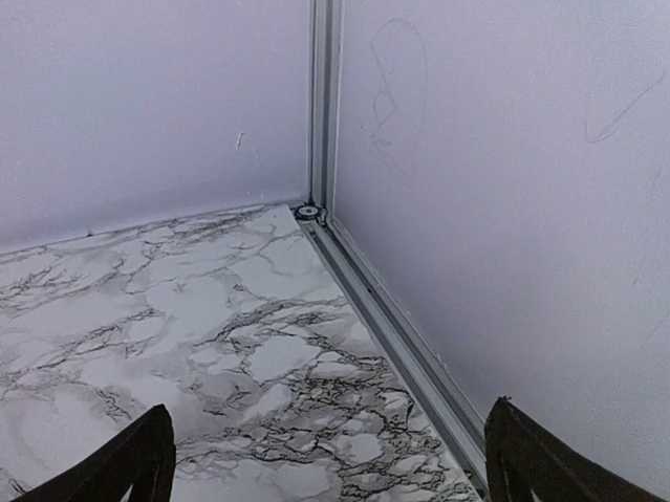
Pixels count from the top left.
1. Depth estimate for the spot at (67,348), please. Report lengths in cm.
Approximately 25 cm.
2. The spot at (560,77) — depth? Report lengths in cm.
Around 16 cm.
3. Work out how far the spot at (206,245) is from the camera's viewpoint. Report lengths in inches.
It's about 16 in away.
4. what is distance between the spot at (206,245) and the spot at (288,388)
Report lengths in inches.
My estimate is 9 in.
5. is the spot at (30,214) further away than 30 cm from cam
yes
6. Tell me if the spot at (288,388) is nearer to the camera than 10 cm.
no
